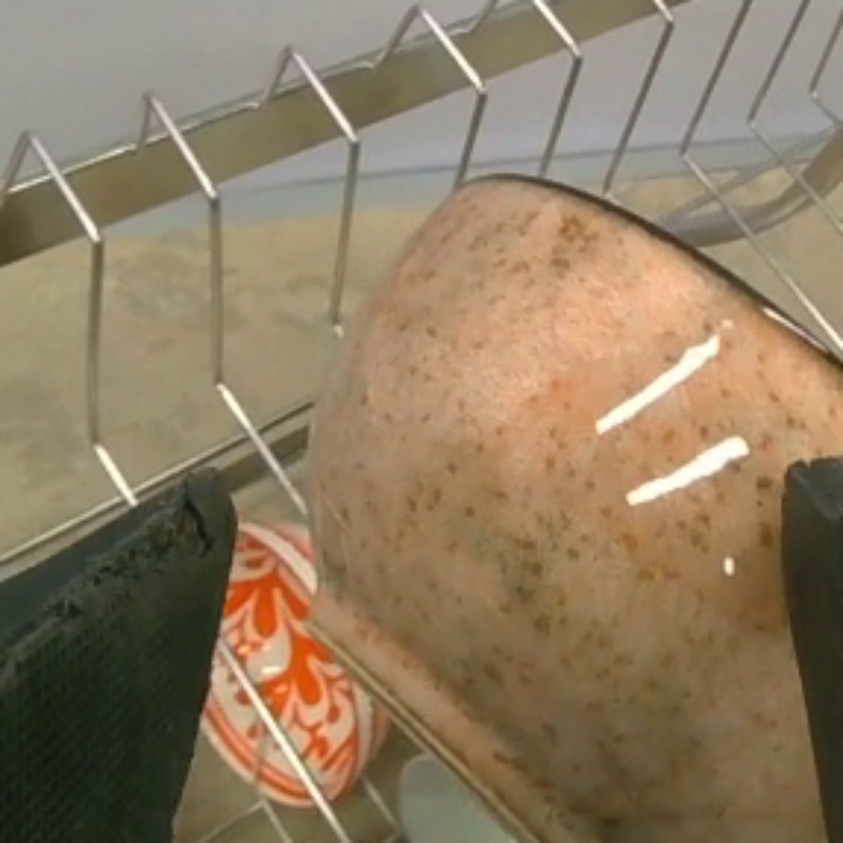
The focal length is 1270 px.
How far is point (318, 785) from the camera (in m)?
0.47
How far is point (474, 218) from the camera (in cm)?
17.7
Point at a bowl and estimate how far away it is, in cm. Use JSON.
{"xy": [580, 395], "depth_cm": 15.7}
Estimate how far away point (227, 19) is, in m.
0.59
